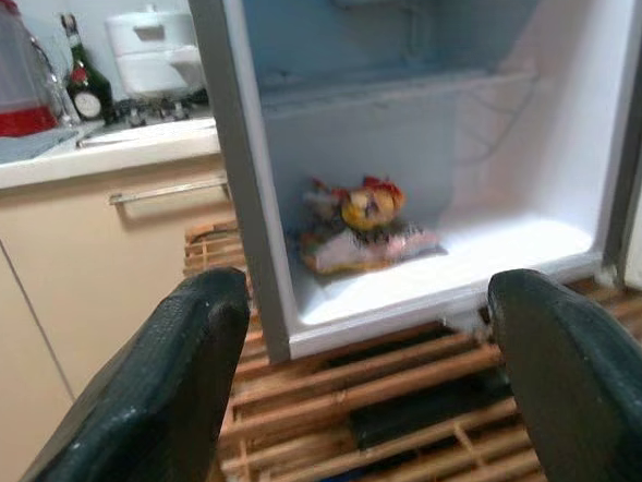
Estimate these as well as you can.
> The spot at column 67, row 151 is how far from the camera?
767 millimeters.
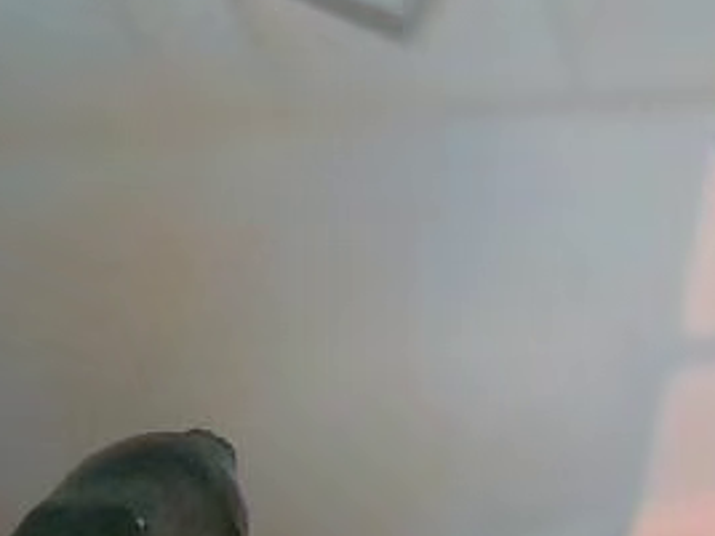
> The spot at column 108, row 532 is how far from the camera?
75 millimeters.
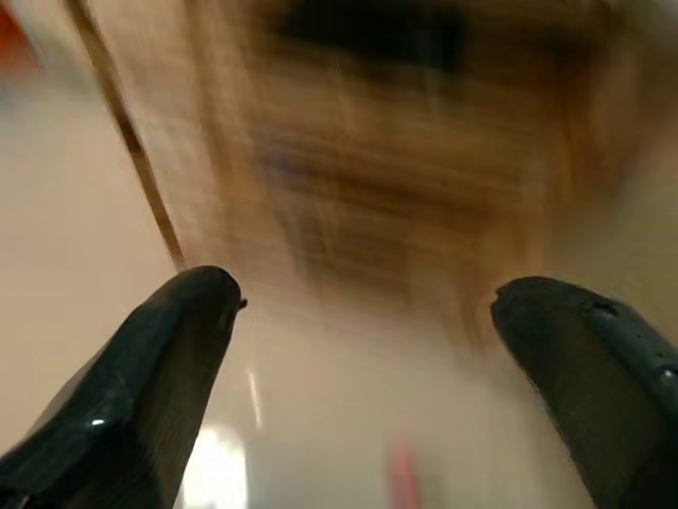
> The spot at column 390, row 275 is how far from the camera?
902 millimeters.
